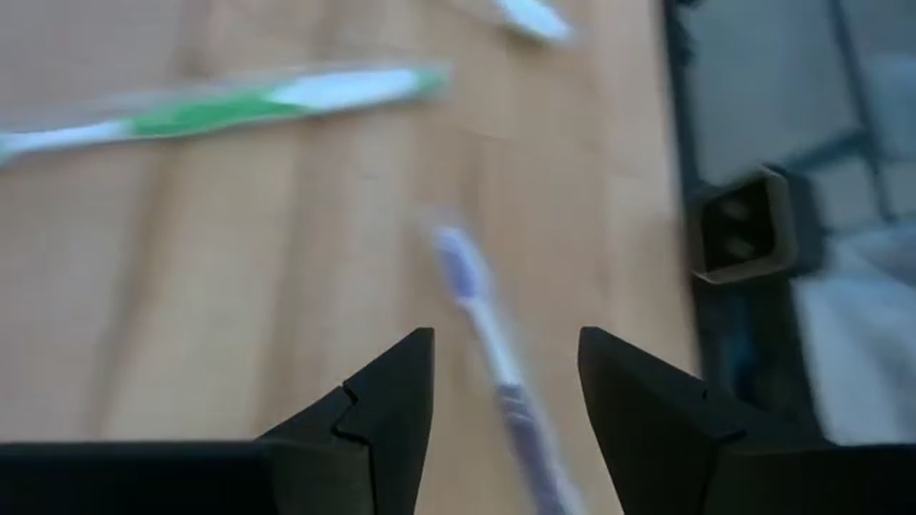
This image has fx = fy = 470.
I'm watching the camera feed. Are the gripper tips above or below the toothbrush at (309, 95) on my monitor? below
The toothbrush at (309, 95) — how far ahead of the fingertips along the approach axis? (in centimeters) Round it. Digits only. 10
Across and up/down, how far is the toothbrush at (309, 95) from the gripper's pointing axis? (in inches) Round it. 3 to the left / 2 up
